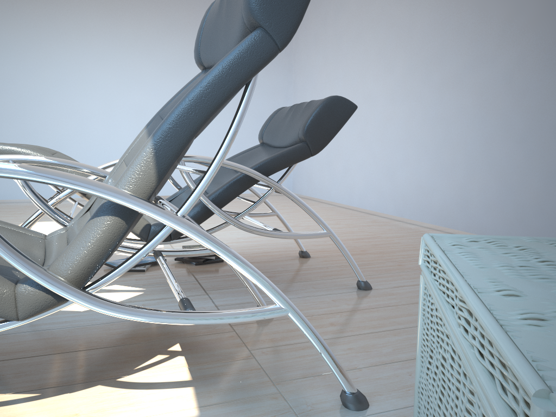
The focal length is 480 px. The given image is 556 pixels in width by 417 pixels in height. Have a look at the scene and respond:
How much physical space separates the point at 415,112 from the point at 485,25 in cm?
101

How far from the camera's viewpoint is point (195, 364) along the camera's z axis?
1558 mm

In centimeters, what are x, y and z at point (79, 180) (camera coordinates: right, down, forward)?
(-41, -6, 100)

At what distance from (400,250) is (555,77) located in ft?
4.90

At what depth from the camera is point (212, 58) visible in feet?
5.24

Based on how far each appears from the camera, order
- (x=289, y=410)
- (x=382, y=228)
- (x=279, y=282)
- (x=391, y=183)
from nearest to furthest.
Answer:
1. (x=289, y=410)
2. (x=279, y=282)
3. (x=382, y=228)
4. (x=391, y=183)

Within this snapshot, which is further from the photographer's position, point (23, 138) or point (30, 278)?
point (23, 138)

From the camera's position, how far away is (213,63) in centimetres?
160

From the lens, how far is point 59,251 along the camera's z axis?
144 centimetres

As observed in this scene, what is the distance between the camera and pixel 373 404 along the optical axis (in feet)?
4.33

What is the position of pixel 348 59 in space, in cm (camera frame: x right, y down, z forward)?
(83, -174, 563)

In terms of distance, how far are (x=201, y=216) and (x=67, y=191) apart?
55 cm

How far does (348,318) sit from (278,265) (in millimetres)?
966

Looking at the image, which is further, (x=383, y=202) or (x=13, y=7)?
(x=13, y=7)

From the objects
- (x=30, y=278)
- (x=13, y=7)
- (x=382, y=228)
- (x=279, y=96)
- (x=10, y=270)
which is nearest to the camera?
(x=30, y=278)

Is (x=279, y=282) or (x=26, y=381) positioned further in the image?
(x=279, y=282)

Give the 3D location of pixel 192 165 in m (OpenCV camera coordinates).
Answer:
(-1.22, -0.62, 6.90)

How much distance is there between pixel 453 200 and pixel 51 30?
17.3 ft

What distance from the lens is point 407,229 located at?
13.9 feet

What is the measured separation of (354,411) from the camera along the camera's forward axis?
4.21 ft

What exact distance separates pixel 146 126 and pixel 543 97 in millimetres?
2719

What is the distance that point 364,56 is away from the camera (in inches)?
209

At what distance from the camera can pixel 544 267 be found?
2.55 ft
